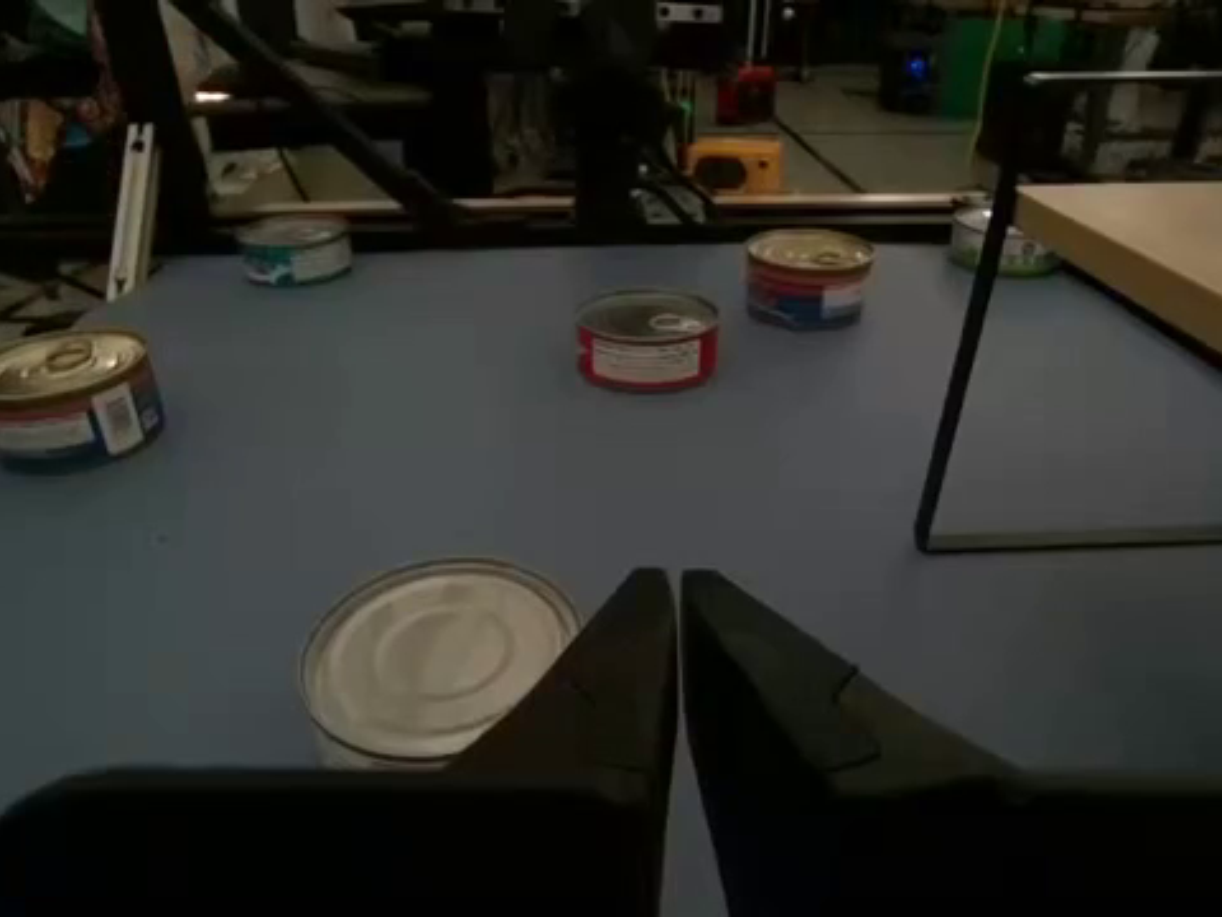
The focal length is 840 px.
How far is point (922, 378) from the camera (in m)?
0.479
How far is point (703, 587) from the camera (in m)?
0.100
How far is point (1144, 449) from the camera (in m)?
0.409
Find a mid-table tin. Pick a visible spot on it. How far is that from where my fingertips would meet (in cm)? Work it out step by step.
Where the fingertips would meet: pixel (682, 603), depth ~ 10.9 cm
Mid-table tin: pixel (444, 658), depth ~ 24.4 cm
Forward = object depth - fingertip depth = 24.4 - 10.9 = 13.5 cm
Right of the fingertips ~ -5.7 cm
Down from the fingertips ~ 3.9 cm
Straight-line distance = sqrt(forward**2 + right**2 + down**2) = sqrt(13.5**2 + (-5.7)**2 + 3.9**2) = 15.2 cm
